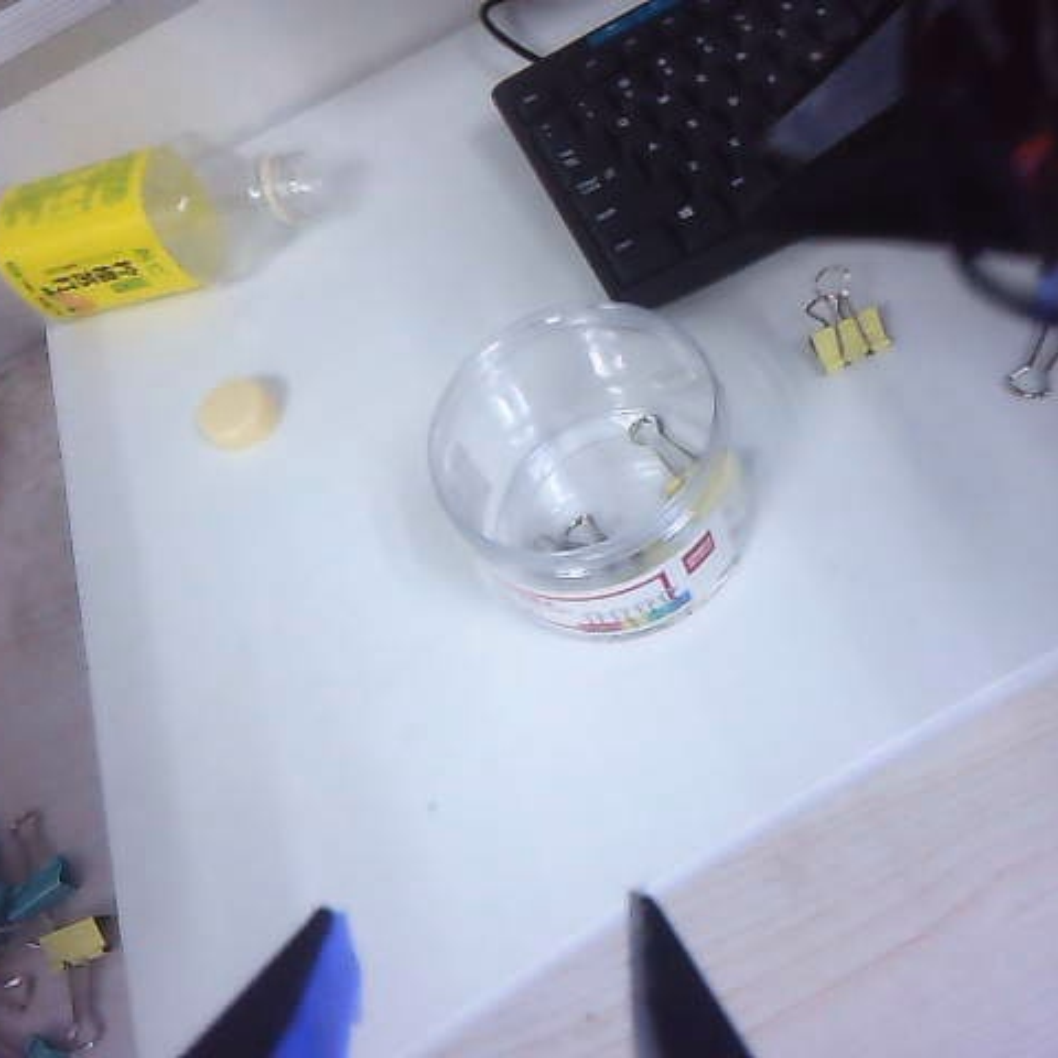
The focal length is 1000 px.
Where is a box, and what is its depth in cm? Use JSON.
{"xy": [589, 463], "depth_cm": 39.2}
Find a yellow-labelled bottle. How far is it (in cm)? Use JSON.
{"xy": [131, 221], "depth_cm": 46.2}
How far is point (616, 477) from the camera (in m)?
0.386
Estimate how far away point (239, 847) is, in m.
0.357
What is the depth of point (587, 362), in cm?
36.3
